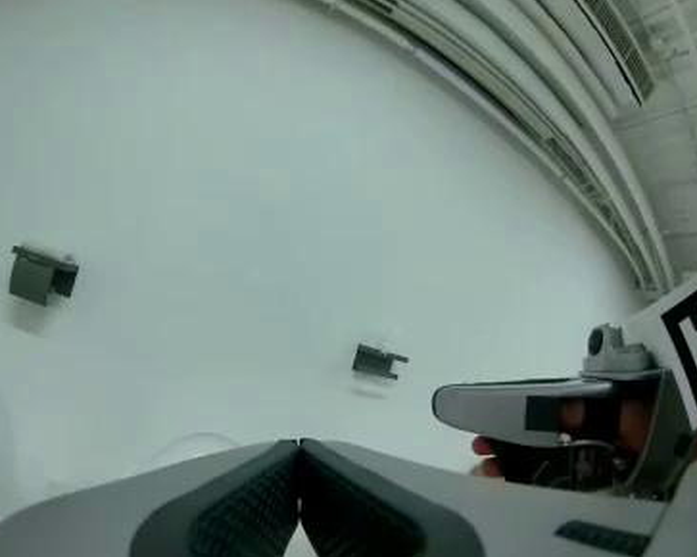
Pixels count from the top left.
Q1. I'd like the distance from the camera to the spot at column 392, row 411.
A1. 109.3 cm

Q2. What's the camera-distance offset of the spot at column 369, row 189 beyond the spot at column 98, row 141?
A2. 44.2 cm

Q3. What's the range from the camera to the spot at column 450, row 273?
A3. 126.5 cm

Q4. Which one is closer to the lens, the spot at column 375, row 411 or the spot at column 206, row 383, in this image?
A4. the spot at column 206, row 383

